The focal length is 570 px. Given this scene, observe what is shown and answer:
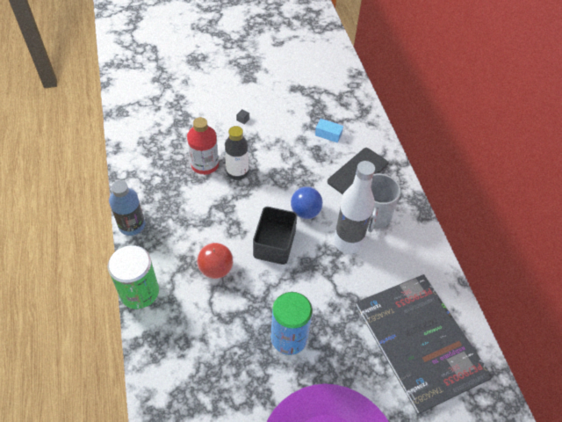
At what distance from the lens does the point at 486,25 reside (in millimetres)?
1482

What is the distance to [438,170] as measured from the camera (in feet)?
6.225

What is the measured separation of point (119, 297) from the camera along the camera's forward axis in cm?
103.8

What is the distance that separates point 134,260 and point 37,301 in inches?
36.48

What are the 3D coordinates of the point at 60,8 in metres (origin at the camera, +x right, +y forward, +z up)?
(-1.015, 2.601, 0.931)

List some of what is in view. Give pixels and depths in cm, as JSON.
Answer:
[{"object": "phone", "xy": [349, 170], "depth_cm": 125.2}, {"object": "book", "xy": [422, 343], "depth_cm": 101.6}, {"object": "bottle", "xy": [203, 147], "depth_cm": 117.0}]

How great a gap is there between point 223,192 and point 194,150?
10.9cm

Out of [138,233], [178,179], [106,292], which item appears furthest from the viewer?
[106,292]

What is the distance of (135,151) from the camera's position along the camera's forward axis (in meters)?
1.273

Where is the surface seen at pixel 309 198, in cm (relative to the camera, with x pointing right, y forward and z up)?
(5.7, 113.2, 2.5)

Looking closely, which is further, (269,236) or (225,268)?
(269,236)

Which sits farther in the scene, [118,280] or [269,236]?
[269,236]

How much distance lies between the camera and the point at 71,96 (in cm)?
226.9

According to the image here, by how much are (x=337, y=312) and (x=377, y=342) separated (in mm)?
90

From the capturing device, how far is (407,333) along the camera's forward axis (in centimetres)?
102.6

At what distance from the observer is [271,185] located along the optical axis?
4.033ft

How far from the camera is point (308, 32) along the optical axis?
1.544 meters

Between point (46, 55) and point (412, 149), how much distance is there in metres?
1.444
